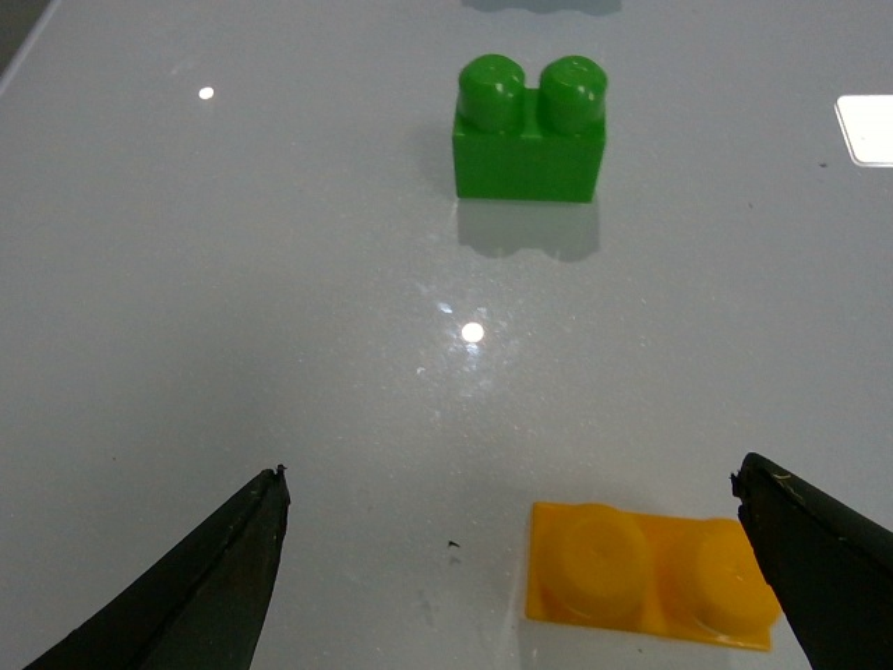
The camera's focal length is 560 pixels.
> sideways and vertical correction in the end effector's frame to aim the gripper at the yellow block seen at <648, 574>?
right 42 millimetres, then down 52 millimetres
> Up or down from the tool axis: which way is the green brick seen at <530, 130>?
up
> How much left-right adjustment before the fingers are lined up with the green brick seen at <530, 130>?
right 25 millimetres
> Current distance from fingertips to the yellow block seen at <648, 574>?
about 69 millimetres
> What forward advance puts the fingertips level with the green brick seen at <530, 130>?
about 159 millimetres
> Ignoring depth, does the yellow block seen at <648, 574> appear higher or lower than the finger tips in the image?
lower
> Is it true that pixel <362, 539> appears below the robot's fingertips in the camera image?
yes
